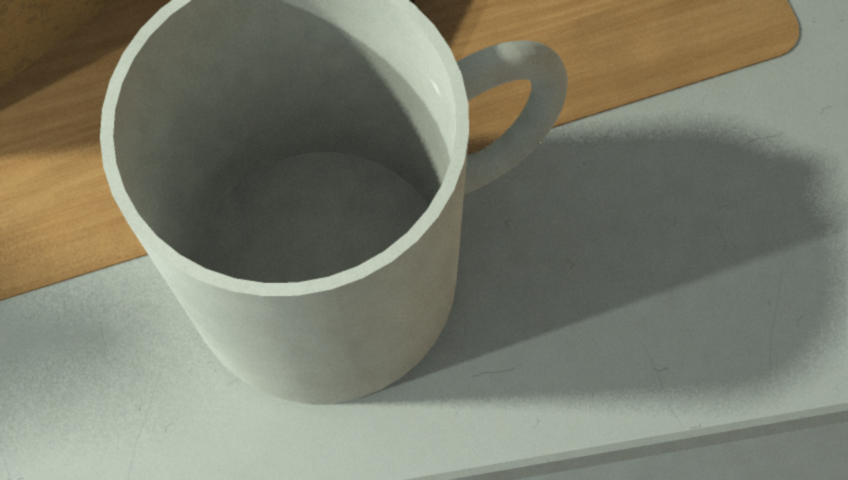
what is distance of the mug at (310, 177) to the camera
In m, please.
The mug at (310, 177) sits about 0.391m away.
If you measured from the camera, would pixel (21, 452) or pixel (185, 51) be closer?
The closer one is pixel (185, 51).
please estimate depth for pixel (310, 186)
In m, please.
The camera is 0.390m from pixel (310, 186).
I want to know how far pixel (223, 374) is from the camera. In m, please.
About 0.375m.
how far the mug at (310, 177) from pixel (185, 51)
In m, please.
I'd say 0.092m.
